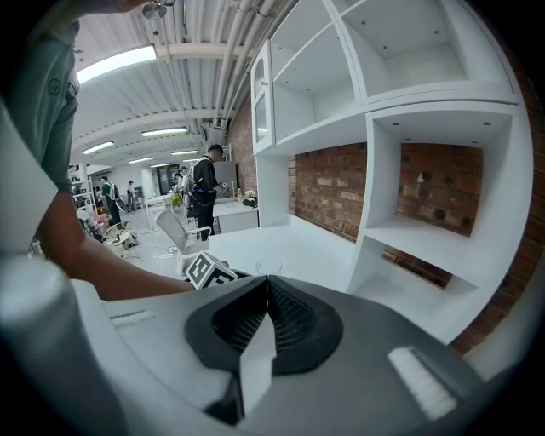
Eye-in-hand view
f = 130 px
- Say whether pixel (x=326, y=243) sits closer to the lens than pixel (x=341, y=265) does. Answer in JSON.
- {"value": false}
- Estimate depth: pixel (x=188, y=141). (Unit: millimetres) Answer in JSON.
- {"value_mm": 3566}
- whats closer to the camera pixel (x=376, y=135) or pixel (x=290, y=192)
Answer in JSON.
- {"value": "pixel (x=376, y=135)"}
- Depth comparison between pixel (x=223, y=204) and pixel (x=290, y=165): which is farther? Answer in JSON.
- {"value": "pixel (x=223, y=204)"}
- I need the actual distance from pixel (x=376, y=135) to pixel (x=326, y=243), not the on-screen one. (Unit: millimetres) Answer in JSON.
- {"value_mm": 573}
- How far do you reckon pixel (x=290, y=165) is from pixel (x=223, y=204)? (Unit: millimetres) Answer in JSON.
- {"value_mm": 1273}
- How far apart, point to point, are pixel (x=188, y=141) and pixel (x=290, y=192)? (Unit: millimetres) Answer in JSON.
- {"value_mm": 4396}
